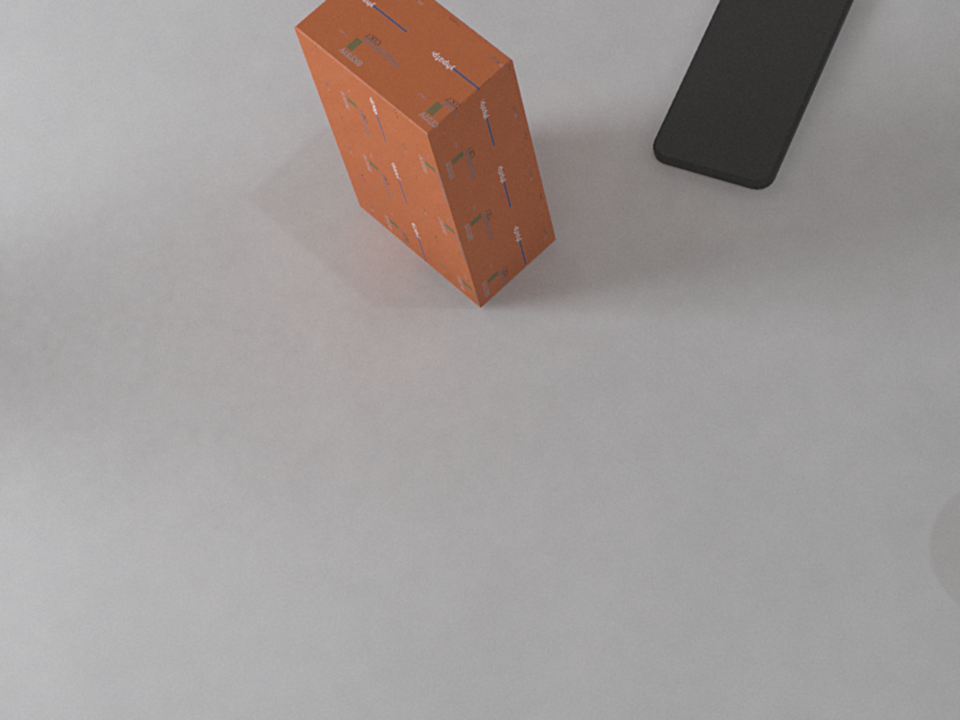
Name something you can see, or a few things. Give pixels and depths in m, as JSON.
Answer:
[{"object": "box", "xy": [431, 136], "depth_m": 1.258}]

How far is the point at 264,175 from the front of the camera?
1481 mm

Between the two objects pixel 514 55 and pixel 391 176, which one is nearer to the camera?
pixel 391 176

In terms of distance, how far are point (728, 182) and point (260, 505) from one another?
33.3 centimetres

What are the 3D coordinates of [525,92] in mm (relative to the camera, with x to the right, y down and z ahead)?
(28, -163, 1481)

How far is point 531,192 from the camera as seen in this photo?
137.1 centimetres

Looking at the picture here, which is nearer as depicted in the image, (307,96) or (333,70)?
(333,70)

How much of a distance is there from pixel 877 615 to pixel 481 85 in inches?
13.75

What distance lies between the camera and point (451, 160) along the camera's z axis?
128.7 cm

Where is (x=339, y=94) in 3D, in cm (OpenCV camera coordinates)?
(-7.7, -14.5, 132.5)

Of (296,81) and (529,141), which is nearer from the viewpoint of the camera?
(529,141)

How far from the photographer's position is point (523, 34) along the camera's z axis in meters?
1.502

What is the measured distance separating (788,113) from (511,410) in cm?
24.6

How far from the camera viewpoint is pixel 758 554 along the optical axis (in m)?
1.313

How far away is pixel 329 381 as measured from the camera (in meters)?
1.405

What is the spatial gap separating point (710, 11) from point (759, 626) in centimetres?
40.6

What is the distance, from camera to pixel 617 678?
1.291m

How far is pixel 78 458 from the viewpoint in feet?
4.614
